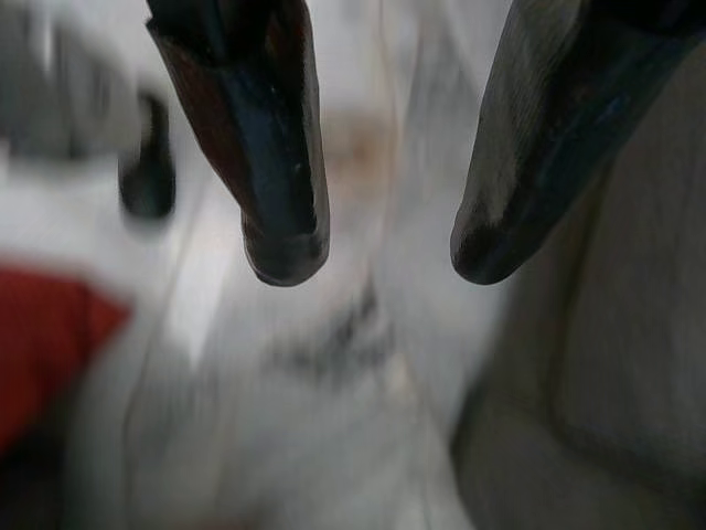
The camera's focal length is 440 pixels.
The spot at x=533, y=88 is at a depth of 6.1 centimeters.
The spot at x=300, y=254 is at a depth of 8.5 centimeters.
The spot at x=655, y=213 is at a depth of 41.2 centimeters.
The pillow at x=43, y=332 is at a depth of 49.9 centimeters.
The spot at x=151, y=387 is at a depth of 59.1 centimeters.
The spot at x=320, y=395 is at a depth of 64.9 centimeters.
